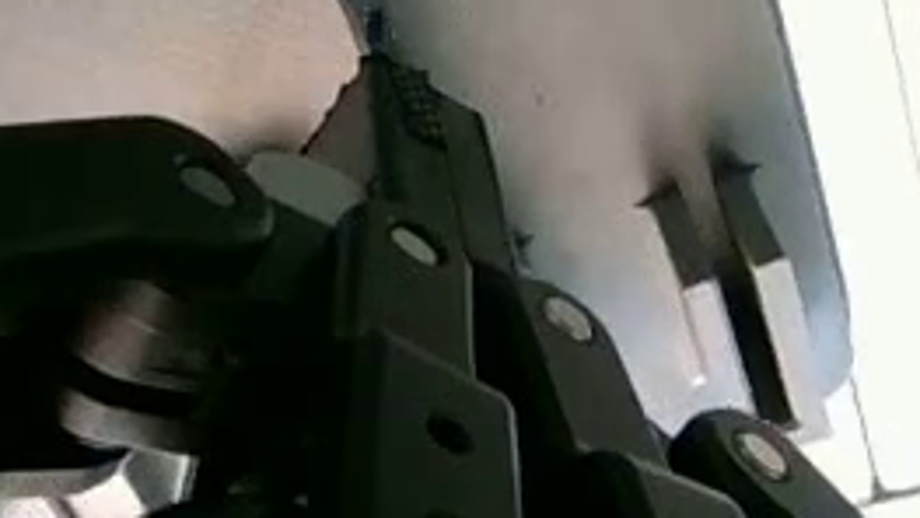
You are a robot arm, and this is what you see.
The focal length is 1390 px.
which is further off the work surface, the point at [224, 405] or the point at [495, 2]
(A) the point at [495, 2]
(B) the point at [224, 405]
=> (B) the point at [224, 405]
